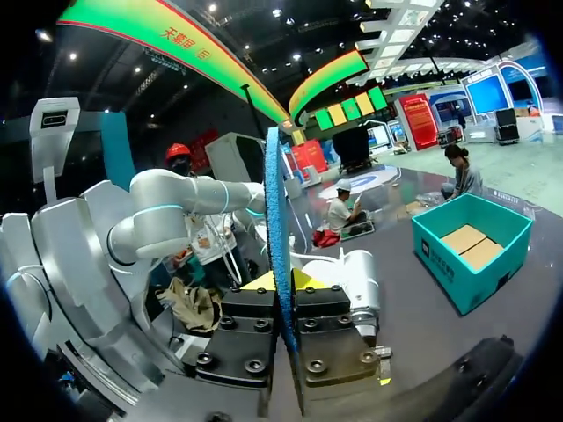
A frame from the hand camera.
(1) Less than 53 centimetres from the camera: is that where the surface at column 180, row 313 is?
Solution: no
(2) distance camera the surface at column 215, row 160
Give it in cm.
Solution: 513.1 centimetres
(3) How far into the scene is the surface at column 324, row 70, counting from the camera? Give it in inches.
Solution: 238.4 inches
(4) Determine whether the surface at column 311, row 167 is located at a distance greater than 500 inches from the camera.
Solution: no
